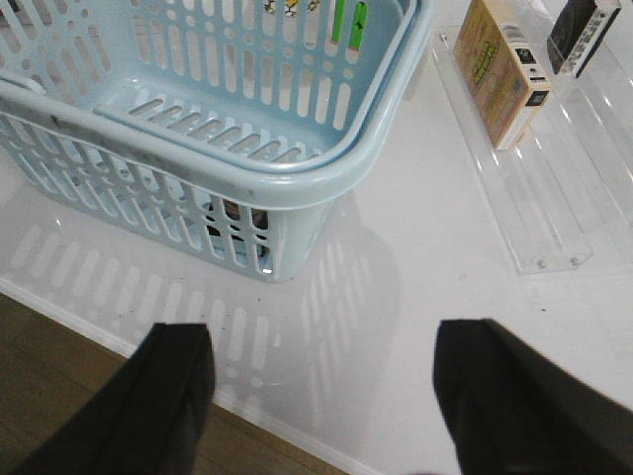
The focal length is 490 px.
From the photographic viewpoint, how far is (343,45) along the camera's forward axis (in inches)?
15.61

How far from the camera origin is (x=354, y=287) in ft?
1.36

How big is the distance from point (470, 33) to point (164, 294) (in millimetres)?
417

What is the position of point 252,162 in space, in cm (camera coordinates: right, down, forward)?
(-3.0, -3.1, 23.9)

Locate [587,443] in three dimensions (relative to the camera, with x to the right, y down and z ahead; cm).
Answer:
(3.8, 3.0, 6.8)

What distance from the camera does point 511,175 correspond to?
49.5cm

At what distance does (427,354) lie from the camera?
0.39 meters

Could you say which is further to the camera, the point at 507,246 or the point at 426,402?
the point at 507,246

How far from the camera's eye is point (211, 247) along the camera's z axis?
0.38 m

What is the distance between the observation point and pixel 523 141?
0.52 m

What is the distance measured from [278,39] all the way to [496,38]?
221mm

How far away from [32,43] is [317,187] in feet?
0.99

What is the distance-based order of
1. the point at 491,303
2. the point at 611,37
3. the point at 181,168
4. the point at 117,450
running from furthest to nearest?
the point at 611,37 > the point at 491,303 > the point at 181,168 > the point at 117,450

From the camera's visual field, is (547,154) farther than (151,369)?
Yes

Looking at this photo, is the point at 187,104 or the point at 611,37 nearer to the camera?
the point at 187,104

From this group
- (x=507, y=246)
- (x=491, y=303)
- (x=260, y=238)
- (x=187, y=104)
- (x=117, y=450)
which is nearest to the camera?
(x=117, y=450)

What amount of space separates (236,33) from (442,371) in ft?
1.28

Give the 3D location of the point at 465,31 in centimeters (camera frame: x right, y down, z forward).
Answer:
(16.8, -21.5, 54.3)

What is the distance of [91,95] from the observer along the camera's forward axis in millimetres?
473

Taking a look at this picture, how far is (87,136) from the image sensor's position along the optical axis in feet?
0.82

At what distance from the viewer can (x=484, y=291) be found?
42.3 centimetres

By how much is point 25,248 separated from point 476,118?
455mm

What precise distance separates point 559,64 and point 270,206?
360 millimetres
